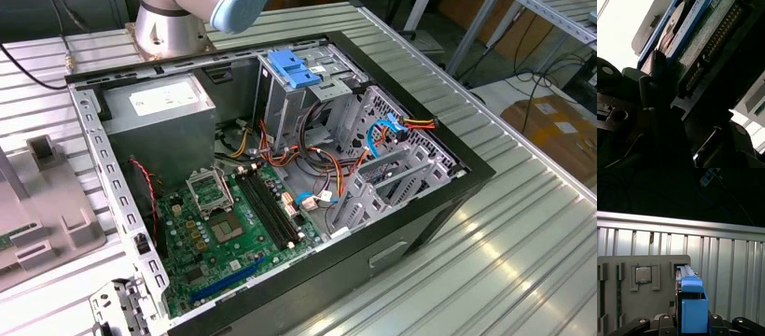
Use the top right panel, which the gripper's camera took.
Q1. From the camera's point of view, is the disk seen at (734, 15) more than 30 cm away?
A1. no

Q2. From where this photo was taken, how far away is the point at (639, 40)?
A2. Looking through the camera, the point at (639, 40) is about 31.9 cm away.

Q3. Estimate the distance between the camera and the point at (616, 30).
A3. The camera sees the point at (616, 30) at a depth of 32.2 cm.

Q4. Which is nearest the camera out of the point at (719, 8) and the point at (624, 165)?
A4. Of the point at (719, 8) and the point at (624, 165), the one in front from the camera's view is the point at (624, 165).

Q5. Tell me the distance from the viewpoint to the point at (644, 24).
A5. The depth of the point at (644, 24) is 31.3 cm.

Q6. How far does the camera sit from the point at (715, 129)?
A6. The picture puts the point at (715, 129) at a depth of 12.8 cm.

Q7. distance camera the point at (756, 135)
A7. The distance from the camera to the point at (756, 135) comes out to 37.1 cm.

Q8. Straight-line distance, the point at (624, 165) to the disk seen at (734, 15)?
A8. The distance from the point at (624, 165) to the disk seen at (734, 15) is 6.9 cm.

